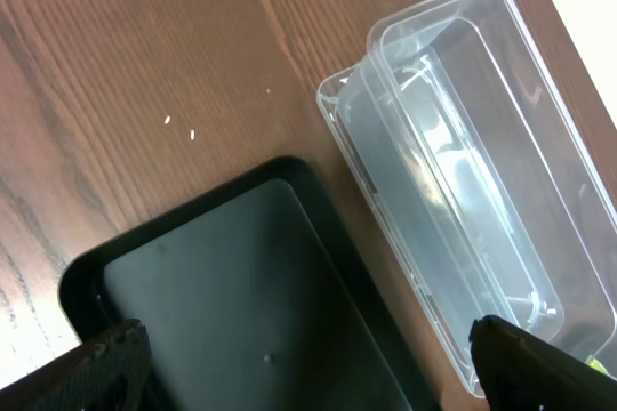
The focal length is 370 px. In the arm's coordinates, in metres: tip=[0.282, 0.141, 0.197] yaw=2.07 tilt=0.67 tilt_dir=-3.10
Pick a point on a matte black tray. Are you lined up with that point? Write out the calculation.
Matte black tray: pixel (238, 274)
Spot straight below the gripper: (218, 282)
Gap right in the image: about 0.014 m
Gap up in the image: about 0.007 m
Image right, in the arm's axes = (cos(yaw), sin(yaw)) = (cos(2.07), sin(2.07)) = (-0.479, 0.878)
Image up, in the arm's axes = (-sin(yaw), cos(yaw)) = (-0.878, -0.479)
Move = gap right * image right + gap up * image up = 0.014 * (-0.479, 0.878) + 0.007 * (-0.878, -0.479) = (-0.013, 0.009) m
Goal = tip + move = (0.282, 0.141) + (-0.013, 0.009) = (0.269, 0.150) m
Distance to move = sqrt((-0.013)^2 + 0.009^2) = 0.016 m
Lined up (within 0.02 m)? 0.016 < 0.02, so yes
